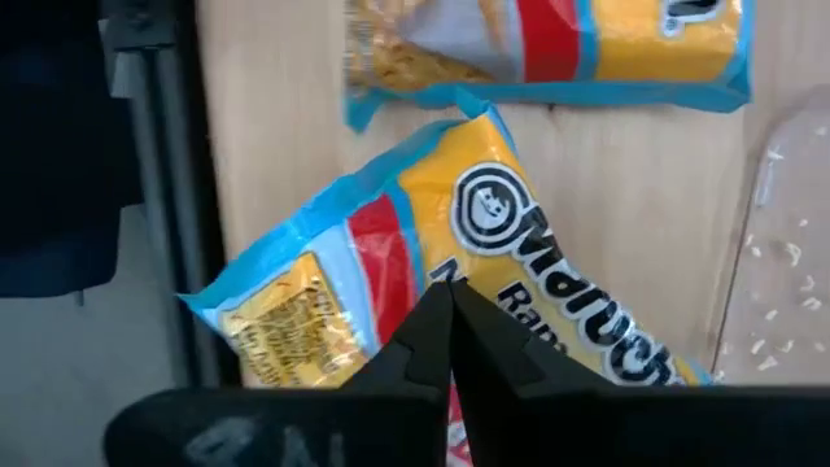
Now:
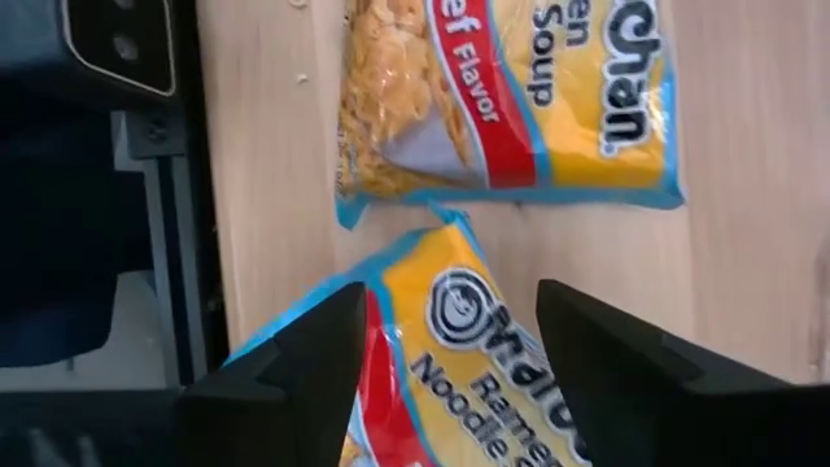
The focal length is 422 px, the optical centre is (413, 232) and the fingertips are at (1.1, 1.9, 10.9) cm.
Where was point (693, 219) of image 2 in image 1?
[746, 128]
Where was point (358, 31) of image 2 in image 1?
out of view
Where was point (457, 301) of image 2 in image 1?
[487, 201]
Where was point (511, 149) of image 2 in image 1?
[554, 25]
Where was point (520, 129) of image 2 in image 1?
out of view
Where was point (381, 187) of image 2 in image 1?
[396, 78]
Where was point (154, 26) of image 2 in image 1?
out of view
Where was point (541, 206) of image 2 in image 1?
[577, 111]
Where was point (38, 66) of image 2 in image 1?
out of view
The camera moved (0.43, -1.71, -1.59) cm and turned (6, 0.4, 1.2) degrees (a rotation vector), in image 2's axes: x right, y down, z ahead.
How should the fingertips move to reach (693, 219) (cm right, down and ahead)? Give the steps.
Same point in image 1: (746, 128)
Lens distortion: small
With the camera's turn undone = (746, 128) rotated by (-6, -0.4, -1.2) degrees = (733, 168)
Disparity in y = 168 - 219 = -51 px
Pixels from centre = 168 - 232 = -64 px
Depth = (focal length × move down - pixels from centre × move ahead) / disparity = (422 × (-1.71) - (-64) × (-1.59)) / (-51) = (-721.62 - 101.76) / (-51) = -823.38 / (-51) = 16.1 cm
Right of the camera ≈ 10.8 cm
Down from the camera ≈ -0.5 cm
Offset = (right, down, depth) - fingertips = (10.8, -0.5, 16.1) - (1.1, 1.9, 10.9) = (9.7, -2.4, 5.2) cm
Between the fingers? no
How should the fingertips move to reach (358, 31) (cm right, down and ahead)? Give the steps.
Same point in image 1: out of view, so can't triangulate
Depth ≈ 13.1 cm
Right of the camera = (x - centre x) × depth / focal length = (358 - 413) × 13.1 / 422 = -1.7 cm
Down from the camera = (y - centre y) × depth / focal length = (31 - 232) × 13.1 / 422 = -6.2 cm
Offset = (right, down, depth) - fingertips = (-1.7, -6.2, 13.1) - (1.1, 1.9, 10.9) = (-2.8, -8.1, 2.2) cm
Between the fingers? no
